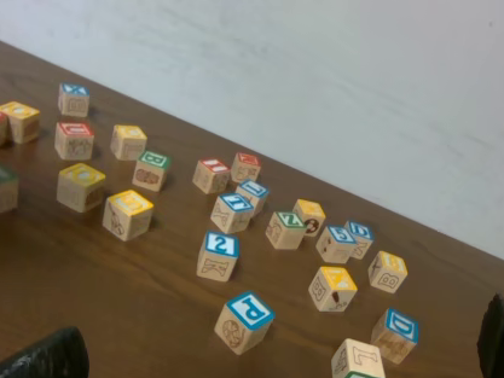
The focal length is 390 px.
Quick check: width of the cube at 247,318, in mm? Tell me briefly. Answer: The real-world width of the cube at 247,318 is close to 41 mm.
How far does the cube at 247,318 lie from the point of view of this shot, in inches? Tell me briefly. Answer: The distance from the camera to the cube at 247,318 is 11.4 in.
